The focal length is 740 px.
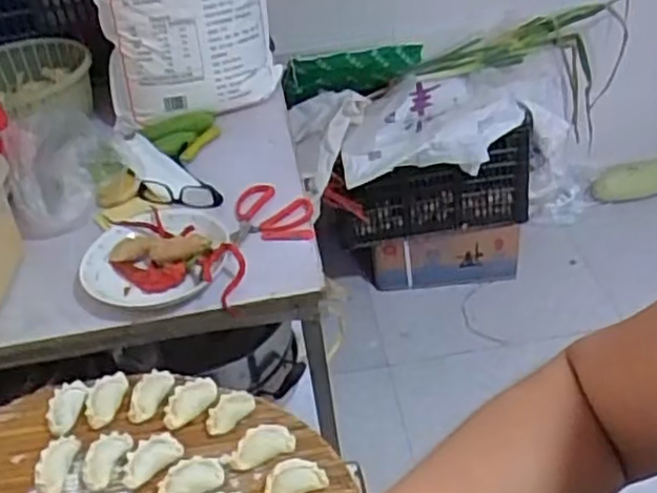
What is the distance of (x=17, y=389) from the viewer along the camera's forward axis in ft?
3.52

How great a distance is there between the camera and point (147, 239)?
1.00m

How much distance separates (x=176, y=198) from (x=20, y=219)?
22.4 cm

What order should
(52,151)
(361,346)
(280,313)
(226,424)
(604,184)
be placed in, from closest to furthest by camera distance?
(226,424) → (280,313) → (52,151) → (361,346) → (604,184)

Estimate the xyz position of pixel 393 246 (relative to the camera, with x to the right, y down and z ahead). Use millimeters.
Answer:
(170, 1, 1931)

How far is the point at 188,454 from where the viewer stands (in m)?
0.67

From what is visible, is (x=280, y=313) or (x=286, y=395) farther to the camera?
(x=286, y=395)

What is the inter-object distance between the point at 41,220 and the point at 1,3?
2.046 feet

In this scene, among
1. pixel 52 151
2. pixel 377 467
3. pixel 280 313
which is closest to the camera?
pixel 280 313

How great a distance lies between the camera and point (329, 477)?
0.63 metres

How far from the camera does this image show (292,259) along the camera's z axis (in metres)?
1.03

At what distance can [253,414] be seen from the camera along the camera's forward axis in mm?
695

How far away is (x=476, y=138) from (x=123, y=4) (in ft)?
2.50

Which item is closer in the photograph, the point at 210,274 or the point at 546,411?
the point at 546,411

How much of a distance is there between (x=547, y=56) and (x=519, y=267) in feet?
1.83

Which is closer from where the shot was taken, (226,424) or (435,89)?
(226,424)

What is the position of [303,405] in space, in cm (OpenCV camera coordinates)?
(-4.3, 26.9, 125.0)

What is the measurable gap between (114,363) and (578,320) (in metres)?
1.26

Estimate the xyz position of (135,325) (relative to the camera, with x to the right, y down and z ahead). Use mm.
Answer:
(-248, 101, 945)

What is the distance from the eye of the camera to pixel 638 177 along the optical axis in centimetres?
217.5

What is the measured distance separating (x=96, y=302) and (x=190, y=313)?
0.397ft

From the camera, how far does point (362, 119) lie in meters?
1.77

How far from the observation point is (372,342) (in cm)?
186.2
